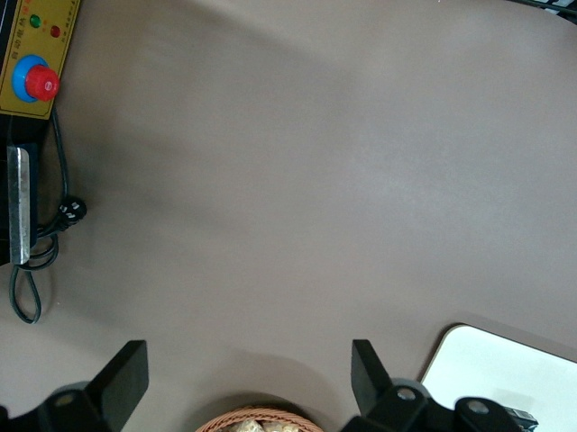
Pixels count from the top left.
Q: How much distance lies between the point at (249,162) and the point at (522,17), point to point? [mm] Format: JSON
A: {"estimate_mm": 414}
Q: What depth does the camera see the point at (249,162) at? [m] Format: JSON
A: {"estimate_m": 0.502}
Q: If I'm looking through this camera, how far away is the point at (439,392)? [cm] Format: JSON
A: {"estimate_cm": 56.2}
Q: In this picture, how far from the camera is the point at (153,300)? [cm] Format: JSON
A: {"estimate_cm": 54.0}
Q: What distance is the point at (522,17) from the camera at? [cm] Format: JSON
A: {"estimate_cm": 46.3}
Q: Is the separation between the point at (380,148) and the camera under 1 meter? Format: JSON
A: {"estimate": true}
